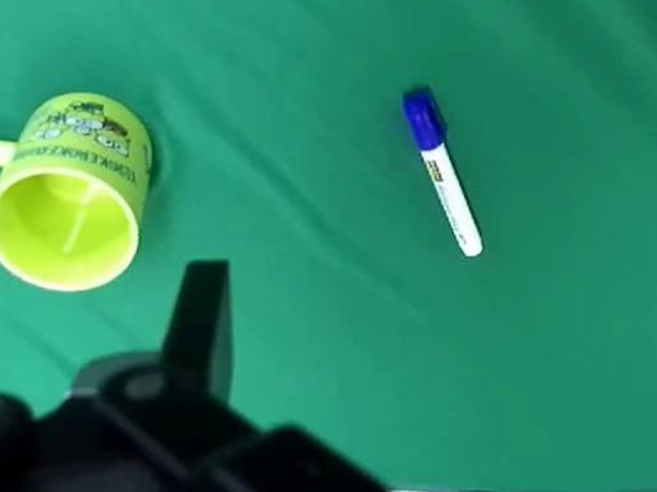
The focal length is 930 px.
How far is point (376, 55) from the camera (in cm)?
58.5
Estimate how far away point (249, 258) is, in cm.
66.6
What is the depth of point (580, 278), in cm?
69.4
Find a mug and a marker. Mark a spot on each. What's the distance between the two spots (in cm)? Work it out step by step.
Mug: at (61, 206), depth ~ 61.1 cm
Marker: at (422, 110), depth ~ 59.3 cm
Difference in the image plane ~ 24.3 cm
Depth difference = 61.1 - 59.3 = 1.8 cm
Straight-line distance = sqrt(difference in the image plane**2 + depth difference**2) = sqrt(24.3**2 + 1.8**2) = 24.4 cm
